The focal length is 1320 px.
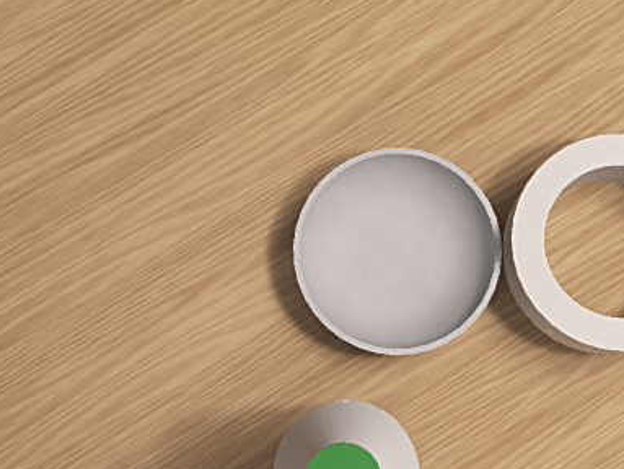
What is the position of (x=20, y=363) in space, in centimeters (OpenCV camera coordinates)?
(-15.2, 6.7, 69.7)

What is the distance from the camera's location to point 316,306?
2.174 ft

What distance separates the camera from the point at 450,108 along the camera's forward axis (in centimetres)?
70.3

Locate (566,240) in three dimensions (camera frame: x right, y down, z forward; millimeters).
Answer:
(134, 3, 691)

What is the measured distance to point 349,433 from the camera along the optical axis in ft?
1.76

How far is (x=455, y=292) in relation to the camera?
0.68 metres

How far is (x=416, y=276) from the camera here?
689mm

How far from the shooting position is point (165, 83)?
712 mm

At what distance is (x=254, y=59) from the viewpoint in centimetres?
71.1

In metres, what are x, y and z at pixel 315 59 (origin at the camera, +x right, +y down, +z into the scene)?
(0.002, -0.095, 0.710)

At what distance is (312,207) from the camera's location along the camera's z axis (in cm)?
67.2

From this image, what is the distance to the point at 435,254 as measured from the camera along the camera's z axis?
2.263ft
